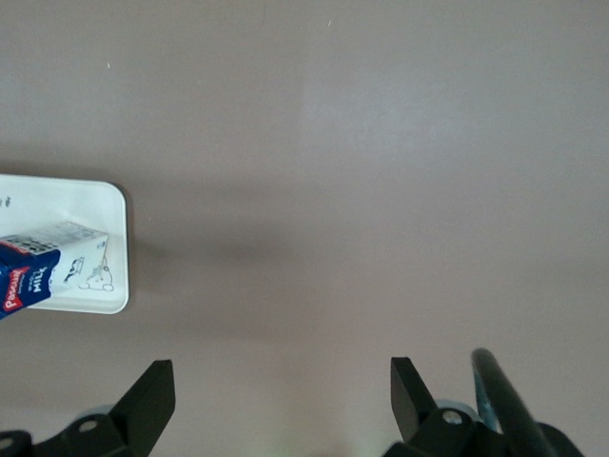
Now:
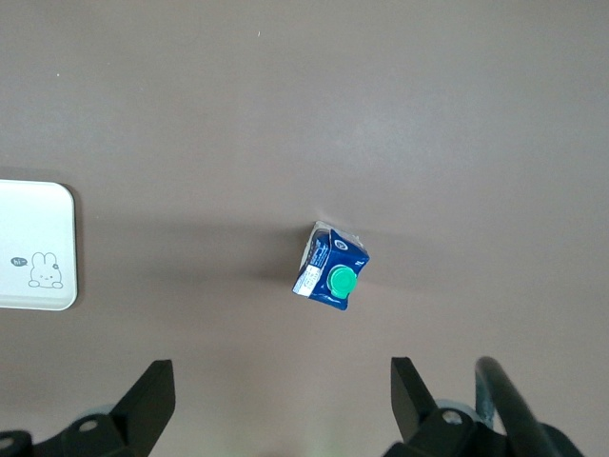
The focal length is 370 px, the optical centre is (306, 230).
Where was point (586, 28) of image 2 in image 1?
out of view
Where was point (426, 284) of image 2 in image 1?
[492, 291]
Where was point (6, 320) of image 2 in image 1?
[56, 321]
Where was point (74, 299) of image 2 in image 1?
[126, 302]
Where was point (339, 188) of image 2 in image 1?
[407, 191]
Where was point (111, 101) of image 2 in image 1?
[166, 95]
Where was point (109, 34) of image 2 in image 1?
[164, 21]
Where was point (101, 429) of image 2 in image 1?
on the gripper
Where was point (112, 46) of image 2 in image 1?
[167, 34]
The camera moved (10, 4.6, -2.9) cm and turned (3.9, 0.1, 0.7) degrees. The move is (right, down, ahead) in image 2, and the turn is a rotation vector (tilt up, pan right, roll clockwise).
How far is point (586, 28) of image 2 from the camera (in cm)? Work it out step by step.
In image 1: out of view, so can't triangulate
Estimated depth: about 55.1 cm
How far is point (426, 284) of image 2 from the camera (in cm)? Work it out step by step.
In image 1: (492, 291)
Lens distortion: small
Corrected for the turn = (492, 291) rotated by (-3.9, -0.1, -0.7) degrees = (495, 315)
Disparity in x = 495 - 426 = 69 px
Pixels from centre = 495 - 306 = 189 px
Depth = (focal length * move right - pixels from centre * move ahead) / disparity = (370 * 10 - 189 * (-2.9)) / 69 = (3700 - (-548.1)) / 69 = 4248.1 / 69 = 61.6 cm
